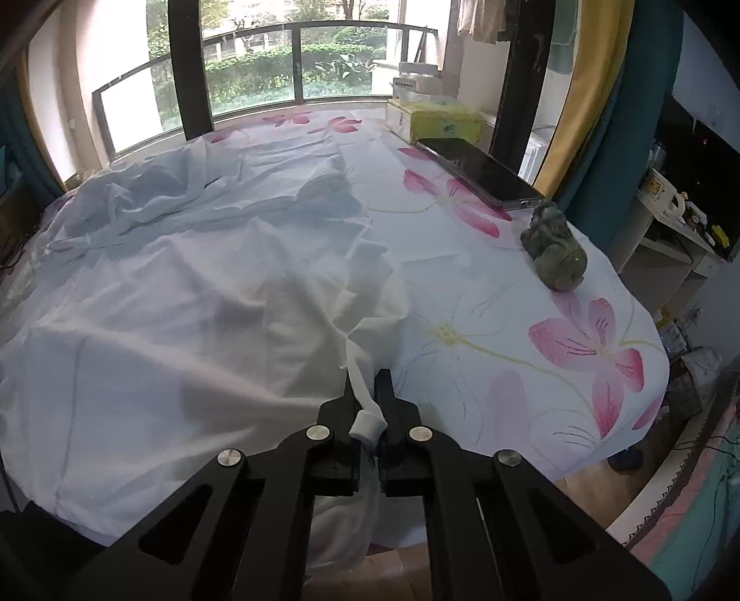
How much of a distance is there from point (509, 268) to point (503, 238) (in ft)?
0.115

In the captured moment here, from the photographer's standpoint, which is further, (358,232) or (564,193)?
(564,193)

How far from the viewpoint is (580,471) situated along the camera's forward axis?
0.317 ft

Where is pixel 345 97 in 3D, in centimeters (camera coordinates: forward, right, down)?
(157.6, -15.3, -144.4)

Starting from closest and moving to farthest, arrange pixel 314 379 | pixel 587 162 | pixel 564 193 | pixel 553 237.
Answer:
pixel 314 379 → pixel 553 237 → pixel 587 162 → pixel 564 193

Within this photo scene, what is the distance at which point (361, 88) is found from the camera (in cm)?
158.3

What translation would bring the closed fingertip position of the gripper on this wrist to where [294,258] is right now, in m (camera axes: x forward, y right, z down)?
(0.051, -0.049, -0.068)

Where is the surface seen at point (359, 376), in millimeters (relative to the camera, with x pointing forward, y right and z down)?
(105, -3, 26)

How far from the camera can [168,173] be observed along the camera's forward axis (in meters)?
0.217

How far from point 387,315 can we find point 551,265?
0.388ft

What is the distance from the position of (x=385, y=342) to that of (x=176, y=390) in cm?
11.2

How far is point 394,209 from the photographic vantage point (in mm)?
217

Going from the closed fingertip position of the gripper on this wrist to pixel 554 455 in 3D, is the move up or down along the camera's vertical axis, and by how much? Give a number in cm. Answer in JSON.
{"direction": "down", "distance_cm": 3.5}

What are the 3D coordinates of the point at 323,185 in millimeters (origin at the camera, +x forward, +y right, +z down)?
(215, -36, -99)

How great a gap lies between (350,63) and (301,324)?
6.831 ft

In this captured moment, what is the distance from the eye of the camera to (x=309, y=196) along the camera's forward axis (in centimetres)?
21.3

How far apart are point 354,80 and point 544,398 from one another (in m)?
2.148

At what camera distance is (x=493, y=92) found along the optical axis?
150.9 centimetres

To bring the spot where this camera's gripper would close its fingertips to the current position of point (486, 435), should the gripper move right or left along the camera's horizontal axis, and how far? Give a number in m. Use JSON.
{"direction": "right", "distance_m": 0.052}

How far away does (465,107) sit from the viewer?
311mm

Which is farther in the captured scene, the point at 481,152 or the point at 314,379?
the point at 481,152

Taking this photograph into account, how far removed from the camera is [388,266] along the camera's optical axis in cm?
16.7

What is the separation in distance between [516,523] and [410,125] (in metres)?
0.374

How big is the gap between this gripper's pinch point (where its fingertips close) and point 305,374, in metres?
0.031

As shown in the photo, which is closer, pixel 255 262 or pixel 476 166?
pixel 255 262

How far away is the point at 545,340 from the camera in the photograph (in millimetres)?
140

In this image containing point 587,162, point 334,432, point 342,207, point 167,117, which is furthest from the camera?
point 167,117
